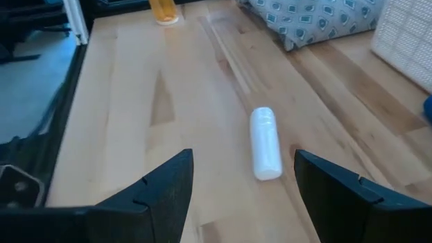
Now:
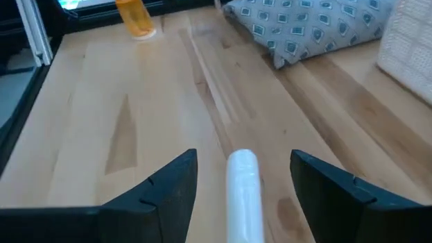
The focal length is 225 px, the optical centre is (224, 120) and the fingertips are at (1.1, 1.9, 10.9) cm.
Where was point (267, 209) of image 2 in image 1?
[283, 151]
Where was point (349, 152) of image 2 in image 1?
[347, 115]
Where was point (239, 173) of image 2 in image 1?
[260, 122]
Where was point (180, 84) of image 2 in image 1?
[205, 62]
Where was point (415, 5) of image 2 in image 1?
out of view
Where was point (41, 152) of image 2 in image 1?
[95, 112]
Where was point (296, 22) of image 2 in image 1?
[304, 12]
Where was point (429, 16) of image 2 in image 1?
[412, 8]
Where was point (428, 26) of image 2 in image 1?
[412, 16]
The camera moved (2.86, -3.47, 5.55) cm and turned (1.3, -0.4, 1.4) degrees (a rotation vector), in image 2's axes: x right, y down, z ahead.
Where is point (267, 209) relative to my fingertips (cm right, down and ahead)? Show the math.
In image 1: (283, 151)
Lens distortion: small
Without the rotation = (283, 151) rotated by (-1.3, 0.4, -1.4) degrees = (286, 155)
Shift in y = 155 - 209 = -54 px
Pixels from centre = 155 - 120 = 35 px
Depth = (focal length · move down - pixels from centre · move ahead) / shift = (225 · (-3.47) - 35 · 5.55) / (-54) = (-780.75 - 194.25) / (-54) = -975 / (-54) = 18.1 cm
Right of the camera = (x - centre x) · depth / focal length = (267 - 224) · 18.1 / 225 = 3.5 cm
Down from the camera = (y - centre y) · depth / focal length = (209 - 120) · 18.1 / 225 = 7.2 cm
Offset = (right, down, depth) - fingertips = (3.5, 7.2, 18.1) - (1.1, 1.9, 10.9) = (2.4, 5.3, 7.2) cm
Between the fingers? no
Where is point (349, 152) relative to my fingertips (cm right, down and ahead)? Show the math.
In image 1: (347, 115)
Lens distortion: small
Without the rotation = (347, 115) rotated by (-1.3, 0.4, -1.4) degrees = (349, 117)
Shift in y = 117 - 152 = -35 px
Pixels from centre = 117 - 120 = -3 px
Depth = (focal length · move down - pixels from centre · move ahead) / shift = (225 · (-3.47) - (-3) · 5.55) / (-35) = (-780.75 - (-16.65)) / (-35) = -764.1 / (-35) = 21.8 cm
Right of the camera ≈ 12.3 cm
Down from the camera ≈ 3.1 cm
Offset = (right, down, depth) - fingertips = (12.3, 3.1, 21.8) - (1.1, 1.9, 10.9) = (11.2, 1.2, 10.9) cm
Between the fingers? no
